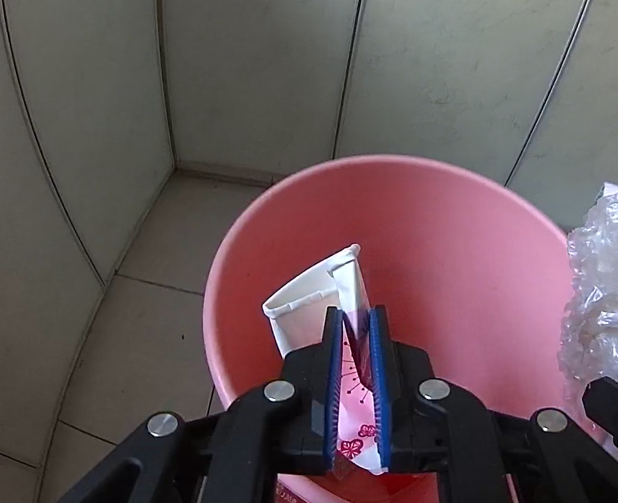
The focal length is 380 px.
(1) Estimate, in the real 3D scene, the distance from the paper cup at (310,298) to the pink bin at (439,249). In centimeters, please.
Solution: 17.6 centimeters.
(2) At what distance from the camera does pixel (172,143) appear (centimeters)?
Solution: 81.7 centimeters.
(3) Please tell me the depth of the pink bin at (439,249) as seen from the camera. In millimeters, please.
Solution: 278 millimeters.
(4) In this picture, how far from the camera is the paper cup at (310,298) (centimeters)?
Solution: 13.4 centimeters.
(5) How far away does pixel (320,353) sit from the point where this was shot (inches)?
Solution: 3.9 inches.
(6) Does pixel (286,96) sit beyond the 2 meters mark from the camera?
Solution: No.
